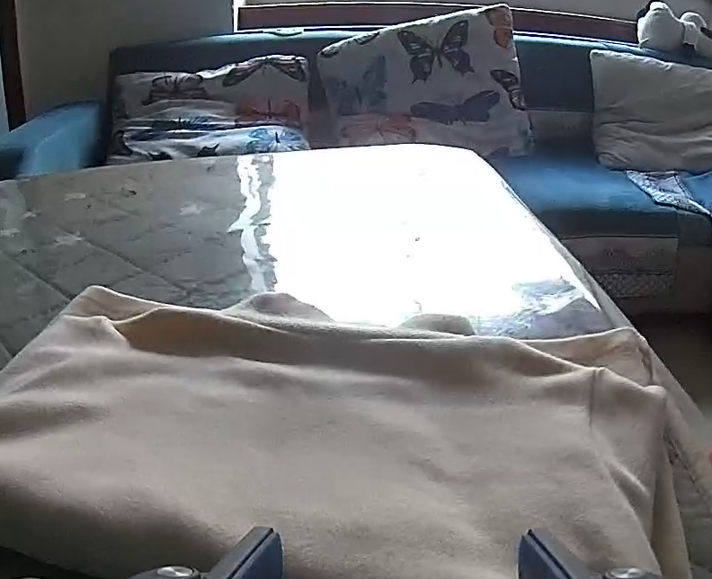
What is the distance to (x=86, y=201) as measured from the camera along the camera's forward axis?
0.545 meters

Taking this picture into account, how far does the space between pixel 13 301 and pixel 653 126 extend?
6.677ft

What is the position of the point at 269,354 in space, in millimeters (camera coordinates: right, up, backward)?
(-37, -27, -282)

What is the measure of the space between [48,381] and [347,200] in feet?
0.980

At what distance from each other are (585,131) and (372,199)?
1.784 m

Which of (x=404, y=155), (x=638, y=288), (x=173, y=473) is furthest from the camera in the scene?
(x=638, y=288)

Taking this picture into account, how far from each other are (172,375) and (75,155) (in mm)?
1649

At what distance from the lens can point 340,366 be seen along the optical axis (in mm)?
272

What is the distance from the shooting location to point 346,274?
385 millimetres

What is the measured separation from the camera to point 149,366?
0.903 ft

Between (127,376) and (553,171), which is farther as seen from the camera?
(553,171)

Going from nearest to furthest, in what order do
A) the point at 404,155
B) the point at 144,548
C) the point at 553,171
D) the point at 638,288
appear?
1. the point at 144,548
2. the point at 404,155
3. the point at 638,288
4. the point at 553,171

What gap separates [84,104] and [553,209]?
1.404m

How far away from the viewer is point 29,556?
0.200m

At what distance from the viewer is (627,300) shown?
1622 millimetres

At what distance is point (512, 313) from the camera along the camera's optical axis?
1.111ft

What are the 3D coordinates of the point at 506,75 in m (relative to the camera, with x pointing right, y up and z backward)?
(0.449, 0.669, -1.948)

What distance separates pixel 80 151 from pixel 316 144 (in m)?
0.693

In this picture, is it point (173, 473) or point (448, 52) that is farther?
point (448, 52)

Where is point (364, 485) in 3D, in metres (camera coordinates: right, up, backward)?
(0.002, -0.061, -0.204)

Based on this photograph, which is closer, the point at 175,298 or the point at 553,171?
the point at 175,298

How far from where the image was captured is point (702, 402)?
4.470 feet

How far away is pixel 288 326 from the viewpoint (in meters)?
0.289
